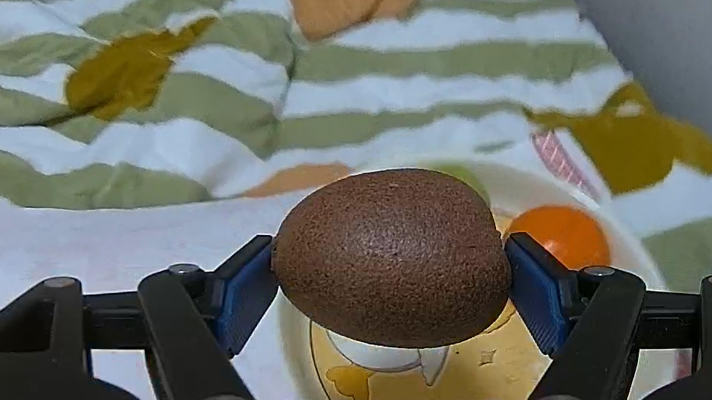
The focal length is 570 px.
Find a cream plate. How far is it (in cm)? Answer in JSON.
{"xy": [613, 218], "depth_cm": 30.5}
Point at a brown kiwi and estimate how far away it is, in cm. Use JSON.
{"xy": [392, 257], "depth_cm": 12.8}
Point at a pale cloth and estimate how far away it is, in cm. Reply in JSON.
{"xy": [10, 272], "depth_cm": 25.8}
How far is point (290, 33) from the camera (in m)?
0.742
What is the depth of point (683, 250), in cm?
47.5
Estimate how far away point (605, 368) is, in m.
0.071
